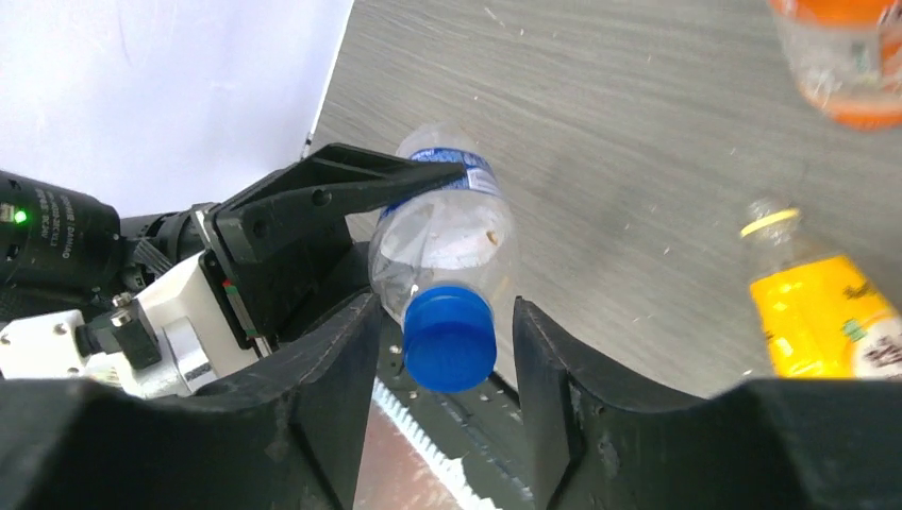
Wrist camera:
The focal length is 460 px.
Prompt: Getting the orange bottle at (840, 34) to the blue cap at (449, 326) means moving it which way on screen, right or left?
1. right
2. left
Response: 2

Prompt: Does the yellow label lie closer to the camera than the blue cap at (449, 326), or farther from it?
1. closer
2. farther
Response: 2

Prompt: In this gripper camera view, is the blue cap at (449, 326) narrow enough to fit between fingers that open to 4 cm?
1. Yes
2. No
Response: 1

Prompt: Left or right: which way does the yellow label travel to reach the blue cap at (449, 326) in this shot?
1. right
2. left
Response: 2

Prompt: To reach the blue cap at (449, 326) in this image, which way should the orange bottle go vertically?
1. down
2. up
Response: 1

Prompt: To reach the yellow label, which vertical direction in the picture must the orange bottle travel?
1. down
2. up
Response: 1

